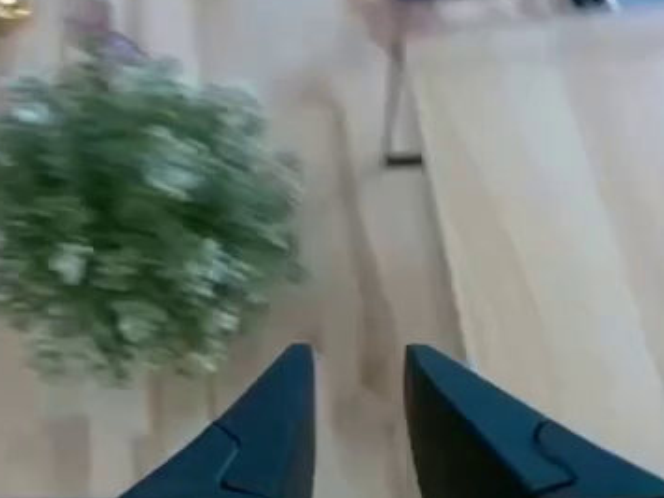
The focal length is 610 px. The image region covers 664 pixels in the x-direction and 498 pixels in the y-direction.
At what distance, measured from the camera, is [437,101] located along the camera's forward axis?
1.185ft

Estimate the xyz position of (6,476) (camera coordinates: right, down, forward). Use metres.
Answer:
(-0.231, 0.162, 0.413)

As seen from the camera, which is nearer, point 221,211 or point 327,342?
point 221,211

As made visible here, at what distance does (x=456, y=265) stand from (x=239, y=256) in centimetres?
11.3

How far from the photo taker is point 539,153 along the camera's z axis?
0.344m

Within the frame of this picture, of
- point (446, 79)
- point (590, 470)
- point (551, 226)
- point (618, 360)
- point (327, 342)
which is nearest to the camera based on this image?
point (590, 470)

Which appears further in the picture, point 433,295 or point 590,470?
point 433,295

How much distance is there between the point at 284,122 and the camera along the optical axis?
53.3 cm

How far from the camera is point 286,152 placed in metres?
0.520

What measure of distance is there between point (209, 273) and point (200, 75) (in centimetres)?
31.4

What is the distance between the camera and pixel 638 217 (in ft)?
1.070

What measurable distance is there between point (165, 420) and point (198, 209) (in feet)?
0.655

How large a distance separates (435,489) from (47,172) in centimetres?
26.2

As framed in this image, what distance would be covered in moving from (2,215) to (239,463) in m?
0.277

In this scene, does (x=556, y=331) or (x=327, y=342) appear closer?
(x=556, y=331)

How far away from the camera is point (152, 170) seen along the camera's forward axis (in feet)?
0.918

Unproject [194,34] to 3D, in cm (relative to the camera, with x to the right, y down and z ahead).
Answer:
(-13.1, -20.4, 57.6)

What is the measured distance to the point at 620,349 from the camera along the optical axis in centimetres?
29.7

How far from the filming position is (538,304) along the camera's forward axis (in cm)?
30.8

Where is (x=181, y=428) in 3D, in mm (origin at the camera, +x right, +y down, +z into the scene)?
(-108, 128, 425)

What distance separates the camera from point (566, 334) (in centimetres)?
30.1

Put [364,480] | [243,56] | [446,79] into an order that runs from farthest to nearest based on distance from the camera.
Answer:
1. [243,56]
2. [364,480]
3. [446,79]
